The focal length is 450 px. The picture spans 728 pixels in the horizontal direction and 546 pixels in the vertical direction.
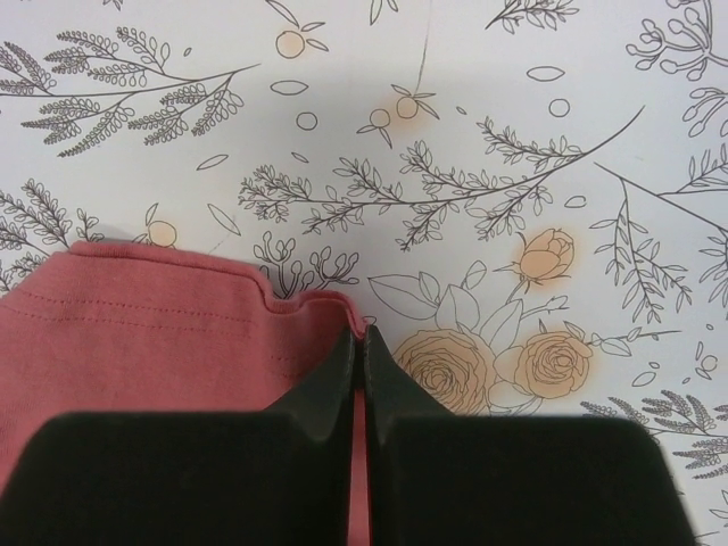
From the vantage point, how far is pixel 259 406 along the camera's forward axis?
15.8 cm

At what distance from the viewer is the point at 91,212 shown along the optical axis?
14.6 centimetres

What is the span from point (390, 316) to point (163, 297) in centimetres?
7.8

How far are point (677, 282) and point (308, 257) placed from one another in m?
0.13

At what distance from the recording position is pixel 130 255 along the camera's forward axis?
5.86 inches

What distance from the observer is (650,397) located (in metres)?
0.16

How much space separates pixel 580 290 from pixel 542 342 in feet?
0.07

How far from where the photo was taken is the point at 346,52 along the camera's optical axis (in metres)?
0.14

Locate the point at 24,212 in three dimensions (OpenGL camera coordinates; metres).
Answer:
(-0.113, 0.022, -0.146)

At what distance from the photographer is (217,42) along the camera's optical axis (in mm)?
135

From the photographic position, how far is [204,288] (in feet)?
0.49

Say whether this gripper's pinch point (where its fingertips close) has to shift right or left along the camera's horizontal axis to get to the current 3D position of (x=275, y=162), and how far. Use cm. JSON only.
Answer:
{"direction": "left", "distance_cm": 2.7}

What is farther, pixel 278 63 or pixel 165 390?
pixel 165 390

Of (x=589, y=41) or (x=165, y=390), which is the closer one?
(x=589, y=41)

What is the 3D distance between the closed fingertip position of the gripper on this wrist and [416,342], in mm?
22

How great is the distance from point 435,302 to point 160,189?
9.8 centimetres

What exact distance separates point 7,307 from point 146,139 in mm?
74

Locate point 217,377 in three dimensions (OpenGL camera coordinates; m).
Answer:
(-0.051, -0.035, -0.156)

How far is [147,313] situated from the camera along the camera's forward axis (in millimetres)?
151

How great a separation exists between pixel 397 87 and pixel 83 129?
10.0 centimetres

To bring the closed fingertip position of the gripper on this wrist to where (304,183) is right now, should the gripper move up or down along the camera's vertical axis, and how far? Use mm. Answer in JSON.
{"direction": "up", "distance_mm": 50}

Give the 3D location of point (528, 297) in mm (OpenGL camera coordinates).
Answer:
(56, -7, -153)

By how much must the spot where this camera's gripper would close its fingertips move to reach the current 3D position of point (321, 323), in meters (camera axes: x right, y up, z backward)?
(-0.013, 0.004, -0.003)

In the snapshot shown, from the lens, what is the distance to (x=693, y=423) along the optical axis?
0.17 m
